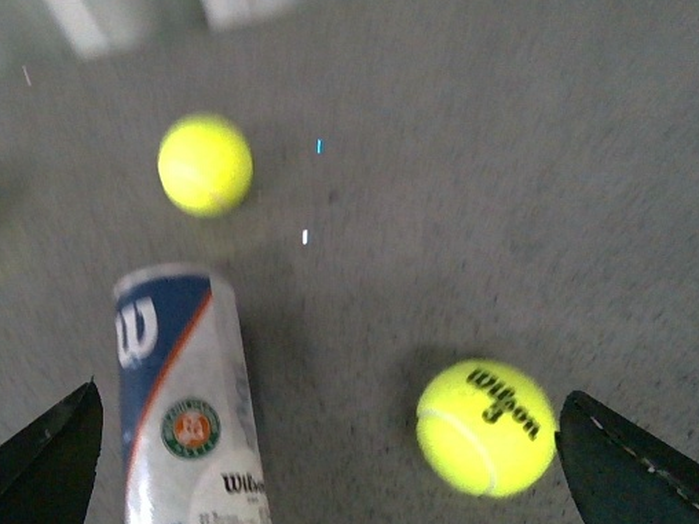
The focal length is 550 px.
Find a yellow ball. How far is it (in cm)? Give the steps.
Location: (486, 421)
Edges: (487, 361), (487, 495)
Span in the image = 495 − 361 = 134 px
Actual span ≈ 6.6 cm
Depth = focal length × actual span ÷ span in the image = 550 × 6.6 ÷ 134 = 27.1 cm
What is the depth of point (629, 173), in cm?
37.5
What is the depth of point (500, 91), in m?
0.432
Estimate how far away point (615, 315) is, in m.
0.331
